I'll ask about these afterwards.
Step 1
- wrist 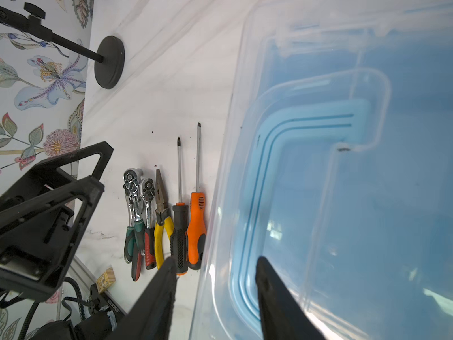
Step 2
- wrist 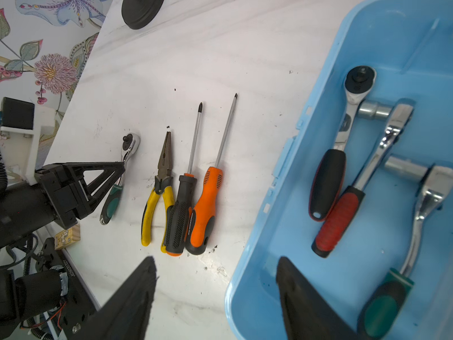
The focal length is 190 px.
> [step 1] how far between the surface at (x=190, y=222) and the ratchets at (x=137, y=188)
0.130 meters
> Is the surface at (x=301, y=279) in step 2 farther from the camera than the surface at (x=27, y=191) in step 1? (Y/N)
N
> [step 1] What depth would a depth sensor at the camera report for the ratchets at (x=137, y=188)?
0.337 meters
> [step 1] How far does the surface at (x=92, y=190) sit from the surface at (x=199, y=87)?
0.214 meters
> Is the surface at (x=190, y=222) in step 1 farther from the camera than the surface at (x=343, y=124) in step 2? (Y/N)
Y
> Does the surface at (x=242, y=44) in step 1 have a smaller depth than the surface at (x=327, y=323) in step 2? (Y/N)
N
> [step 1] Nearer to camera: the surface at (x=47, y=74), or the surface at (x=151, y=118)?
the surface at (x=151, y=118)
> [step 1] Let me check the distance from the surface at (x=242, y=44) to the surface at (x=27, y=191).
0.293 meters
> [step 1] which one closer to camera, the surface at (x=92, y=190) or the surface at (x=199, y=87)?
the surface at (x=92, y=190)
